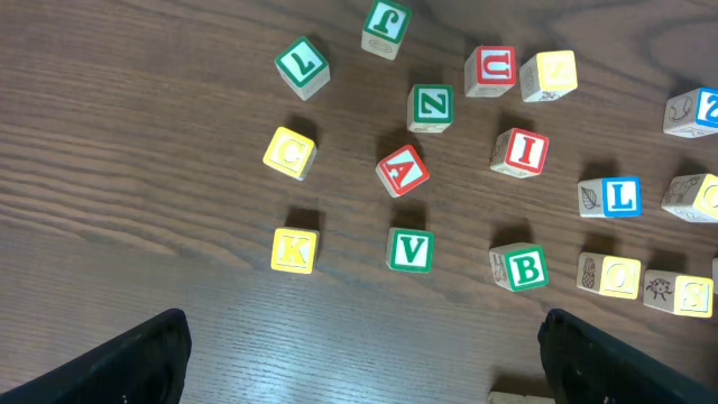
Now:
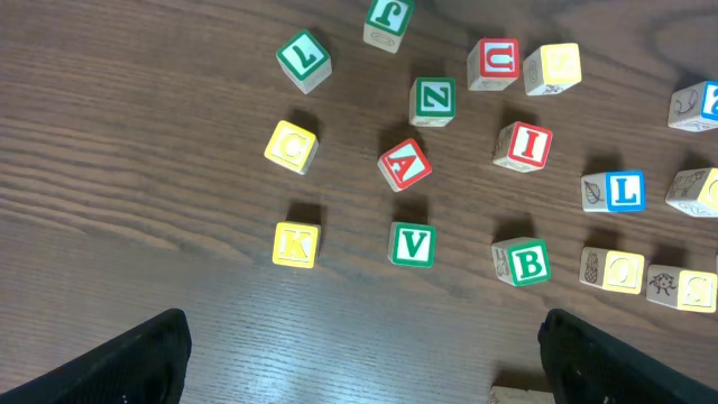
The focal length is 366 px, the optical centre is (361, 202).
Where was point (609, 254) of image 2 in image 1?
[606, 259]
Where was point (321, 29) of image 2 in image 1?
[319, 36]
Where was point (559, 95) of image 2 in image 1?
[555, 102]
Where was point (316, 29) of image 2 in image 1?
[315, 36]
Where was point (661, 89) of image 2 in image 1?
[656, 95]
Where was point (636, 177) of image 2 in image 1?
[632, 183]
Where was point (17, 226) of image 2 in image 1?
[15, 231]
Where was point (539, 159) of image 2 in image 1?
[535, 165]
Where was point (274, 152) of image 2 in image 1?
[272, 158]
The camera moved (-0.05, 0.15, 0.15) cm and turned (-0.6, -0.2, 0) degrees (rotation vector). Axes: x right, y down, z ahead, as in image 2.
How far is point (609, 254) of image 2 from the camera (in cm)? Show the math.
Same point in image 1: (606, 259)
Lens distortion: small
With the camera's turn undone = (606, 259) rotated by (0.6, 0.2, 0) degrees = (607, 255)
Disparity in x = 607 − 609 = -2 px, too small to triangulate
Estimated depth ≈ 27.2 cm
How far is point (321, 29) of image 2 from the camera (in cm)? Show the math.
Same point in image 1: (319, 36)
Lens distortion: small
With the camera's turn undone = (319, 36) rotated by (0.6, 0.2, 0) degrees = (320, 31)
Disparity in y = 31 − 29 = 2 px, too small to triangulate
Estimated depth ≈ 29.9 cm
